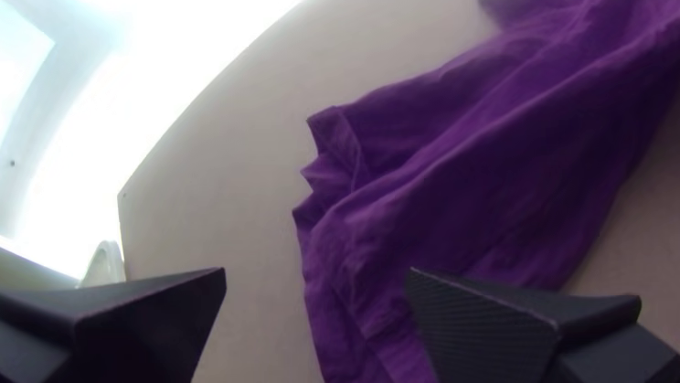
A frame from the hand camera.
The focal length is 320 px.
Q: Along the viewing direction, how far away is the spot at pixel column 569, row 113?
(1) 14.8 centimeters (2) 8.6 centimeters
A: 1
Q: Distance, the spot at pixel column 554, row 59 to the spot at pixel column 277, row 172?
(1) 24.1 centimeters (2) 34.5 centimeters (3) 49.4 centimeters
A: 1
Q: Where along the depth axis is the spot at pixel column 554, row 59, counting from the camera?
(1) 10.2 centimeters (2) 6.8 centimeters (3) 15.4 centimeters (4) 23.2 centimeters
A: 3
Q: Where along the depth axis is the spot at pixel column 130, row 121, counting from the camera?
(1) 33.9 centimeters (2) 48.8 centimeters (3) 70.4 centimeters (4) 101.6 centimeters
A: 2
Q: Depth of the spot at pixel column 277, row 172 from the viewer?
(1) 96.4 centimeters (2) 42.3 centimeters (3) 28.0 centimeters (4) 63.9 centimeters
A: 3
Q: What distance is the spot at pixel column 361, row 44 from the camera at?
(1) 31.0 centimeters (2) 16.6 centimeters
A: 1
